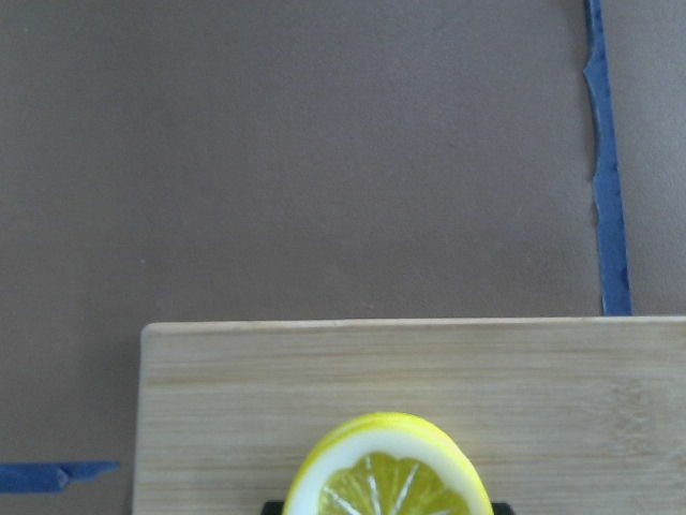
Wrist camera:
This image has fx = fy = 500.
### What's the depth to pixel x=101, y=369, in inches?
7.1 inches

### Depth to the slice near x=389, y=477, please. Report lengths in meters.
0.124 meters

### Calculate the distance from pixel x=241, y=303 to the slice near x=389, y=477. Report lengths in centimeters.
8.4 centimeters

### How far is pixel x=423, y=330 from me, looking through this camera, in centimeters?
16.3 centimeters

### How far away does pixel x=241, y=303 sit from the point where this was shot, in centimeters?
18.1 centimeters

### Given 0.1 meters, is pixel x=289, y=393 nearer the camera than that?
no

